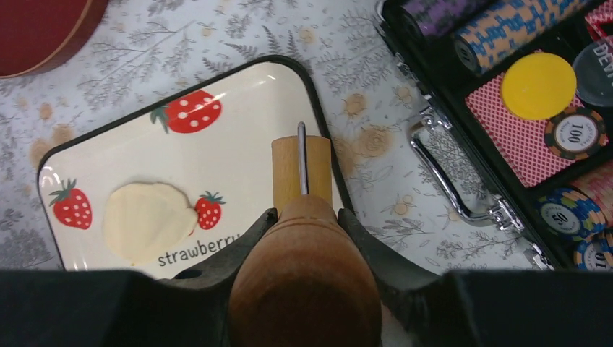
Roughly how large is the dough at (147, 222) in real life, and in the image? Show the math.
Physical size ≈ 9.0 cm
Endpoints: (123, 186), (166, 251)
Apparent size = √((166 - 123)² + (251 - 186)²) = 78 px
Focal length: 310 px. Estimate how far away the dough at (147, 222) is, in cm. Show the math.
Depth = focal length · physical size / apparent size = 310 · 9.0 / 78 = 35.8 cm
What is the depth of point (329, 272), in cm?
7.5
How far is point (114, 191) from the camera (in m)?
0.363
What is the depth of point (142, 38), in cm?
33.9
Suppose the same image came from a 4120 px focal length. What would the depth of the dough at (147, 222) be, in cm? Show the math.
Depth = focal length · physical size / apparent size = 4120 · 9.0 / 78 = 475.4 cm
